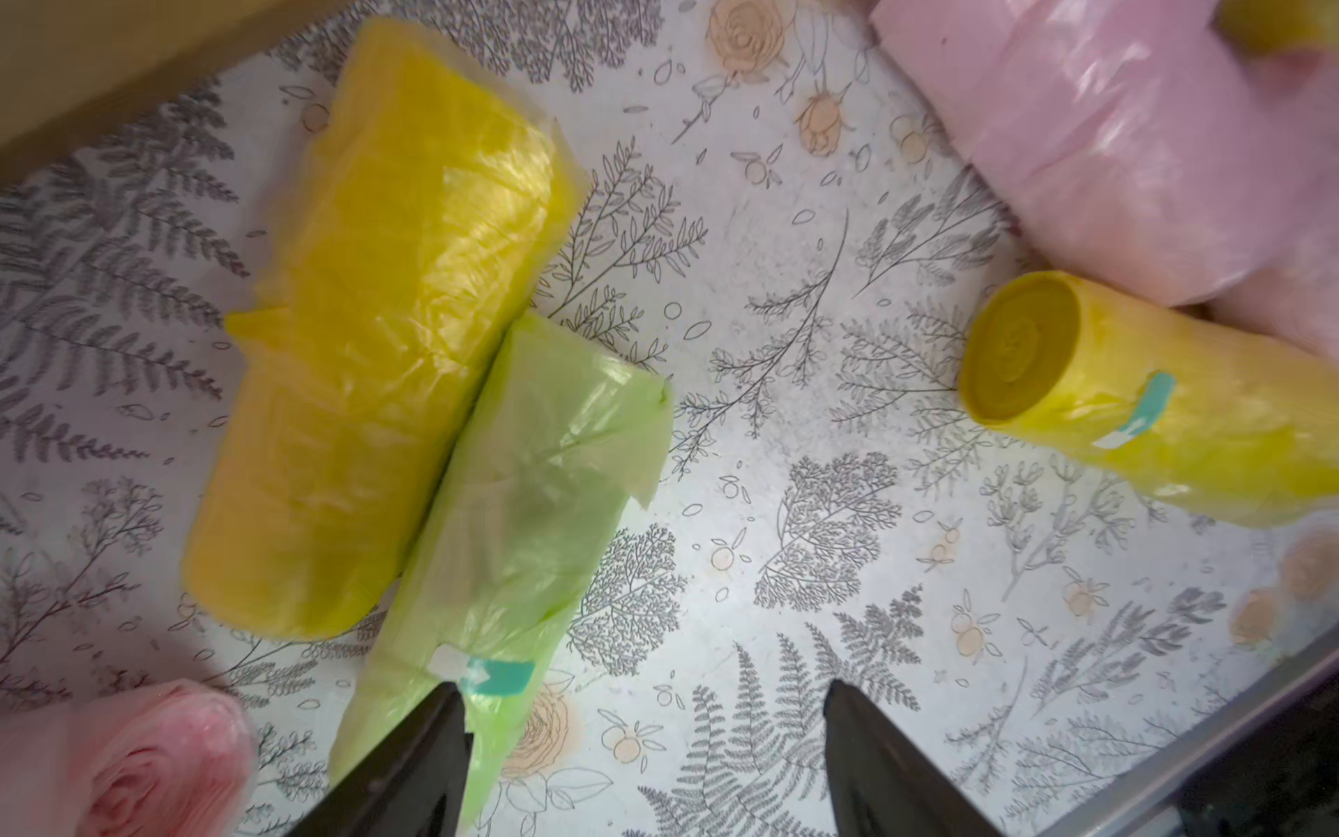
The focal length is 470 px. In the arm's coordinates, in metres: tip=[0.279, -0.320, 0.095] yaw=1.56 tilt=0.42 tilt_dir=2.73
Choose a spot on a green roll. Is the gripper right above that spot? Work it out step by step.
Green roll: at (535, 509)
Going straight down, the gripper lands at: (616, 559)
Offset right in the image ≈ -0.026 m
Offset up in the image ≈ 0.029 m
Image right, in the arm's axes = (cos(yaw), sin(yaw)) = (cos(1.56), sin(1.56)) = (0.011, 1.000)
Image up, in the arm's axes = (-sin(yaw), cos(yaw)) = (-1.000, 0.011)
Move = offset right · image right + offset up · image up = -0.026 · (0.011, 1.000) + 0.029 · (-1.000, 0.011) = (-0.029, -0.026) m
New position = tip + move = (0.279, -0.320) + (-0.029, -0.026) = (0.250, -0.346) m
Distance to move = √((-0.029)² + (-0.026)²) = 0.039 m
Lined up (within 0.02 m)? 0.039 ≥ 0.02, so no
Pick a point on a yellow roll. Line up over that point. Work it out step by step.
Yellow roll: at (392, 349)
Going straight down, the gripper lands at: (616, 559)
Offset right in the image ≈ -0.060 m
Offset up in the image ≈ 0.068 m
Image right, in the arm's axes = (cos(yaw), sin(yaw)) = (cos(1.56), sin(1.56)) = (0.011, 1.000)
Image up, in the arm's axes = (-sin(yaw), cos(yaw)) = (-1.000, 0.011)
Move = offset right · image right + offset up · image up = -0.060 · (0.011, 1.000) + 0.068 · (-1.000, 0.011) = (-0.069, -0.059) m
New position = tip + move = (0.279, -0.320) + (-0.069, -0.059) = (0.210, -0.379) m
Distance to move = √((-0.069)² + (-0.059)²) = 0.091 m
Lined up before the move (within 0.02 m)? 0.091 ≥ 0.02, so no
